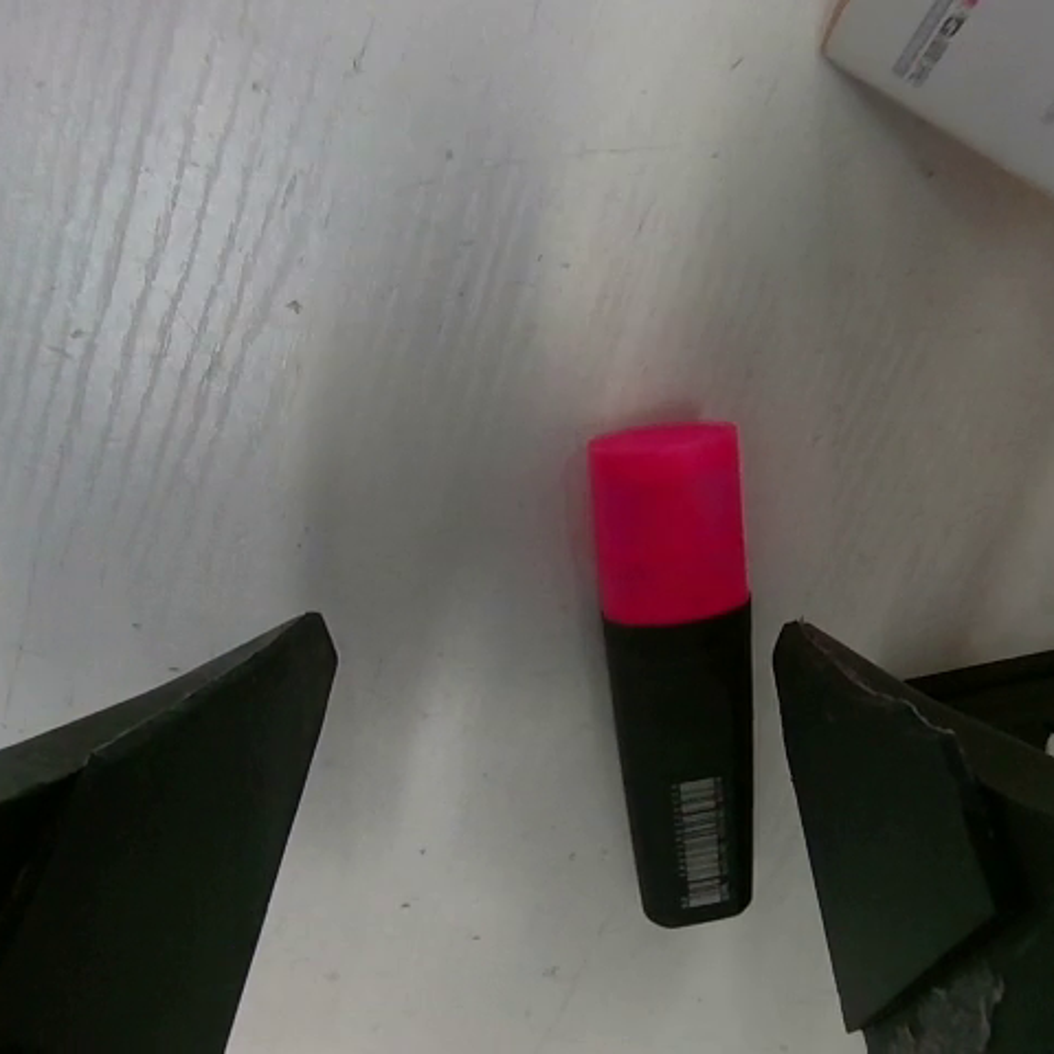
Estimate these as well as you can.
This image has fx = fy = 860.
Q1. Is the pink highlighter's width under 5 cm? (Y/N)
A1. Y

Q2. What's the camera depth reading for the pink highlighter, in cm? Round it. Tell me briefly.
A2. 14 cm, roughly.

